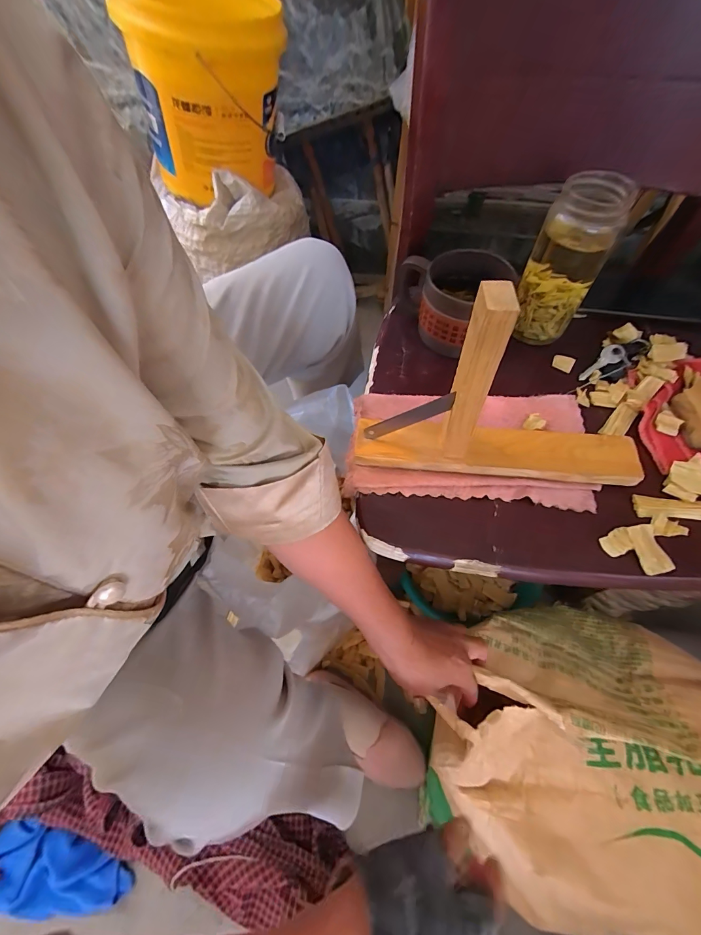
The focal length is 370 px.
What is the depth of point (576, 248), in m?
0.364
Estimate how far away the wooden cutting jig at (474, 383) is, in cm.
29.9
